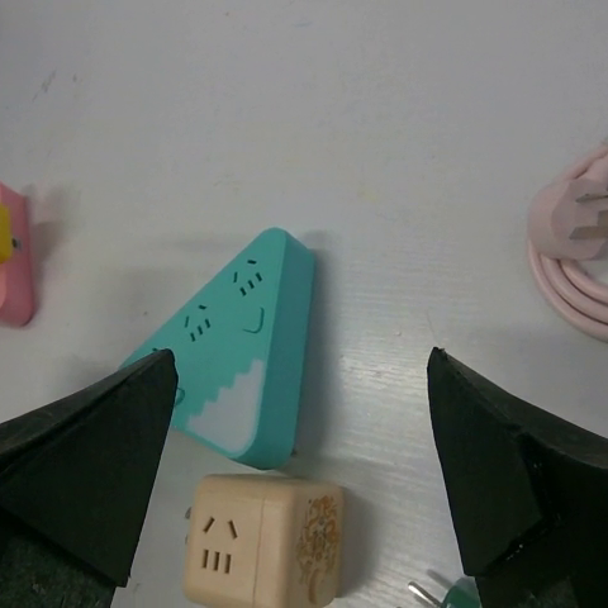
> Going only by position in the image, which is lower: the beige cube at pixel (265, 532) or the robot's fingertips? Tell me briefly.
The beige cube at pixel (265, 532) is lower in the image.
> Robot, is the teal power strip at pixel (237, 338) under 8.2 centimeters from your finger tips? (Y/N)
N
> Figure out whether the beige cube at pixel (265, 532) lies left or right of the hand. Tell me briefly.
Left, I think.
